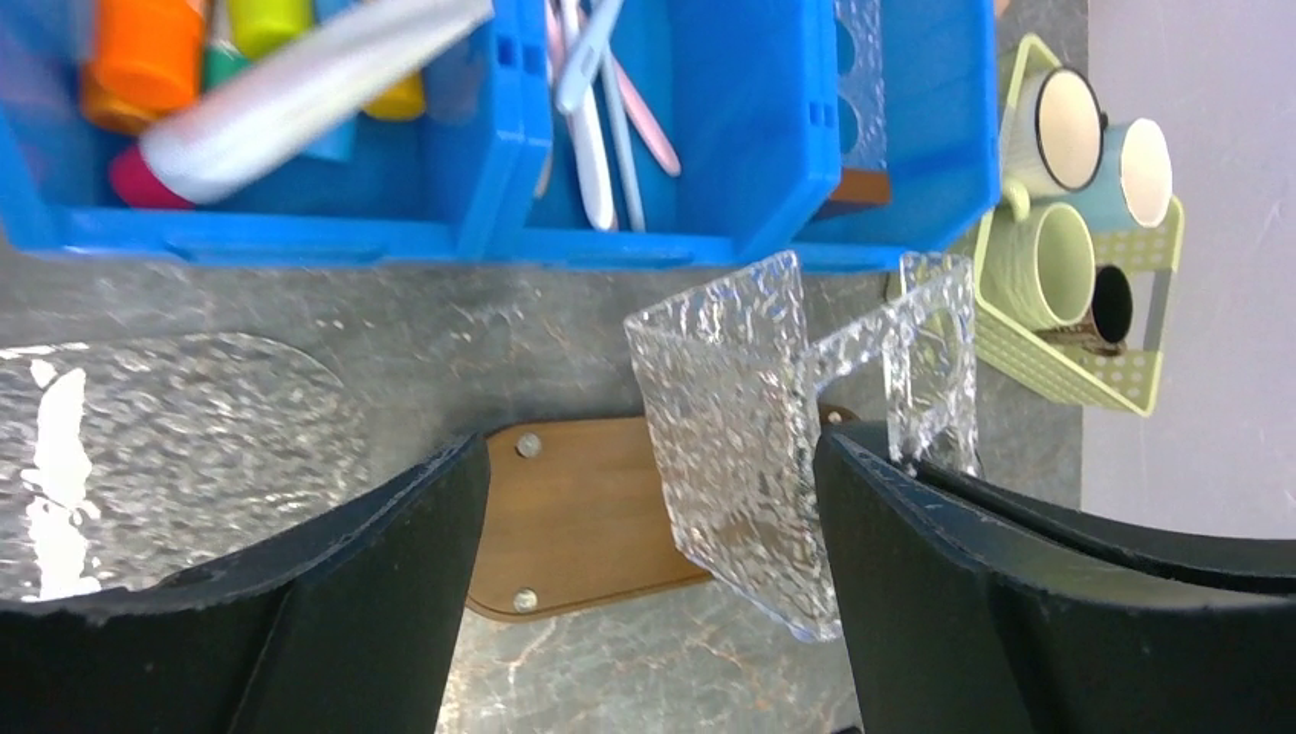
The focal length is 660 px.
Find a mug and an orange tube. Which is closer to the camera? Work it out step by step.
Mug: at (1055, 297), depth ~ 51.9 cm
Orange tube: at (145, 60), depth ~ 21.9 cm
Depths: 21.9 < 51.9
Closer: orange tube
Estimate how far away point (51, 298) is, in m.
0.253
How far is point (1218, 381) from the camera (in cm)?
62.2
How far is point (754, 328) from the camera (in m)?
0.231
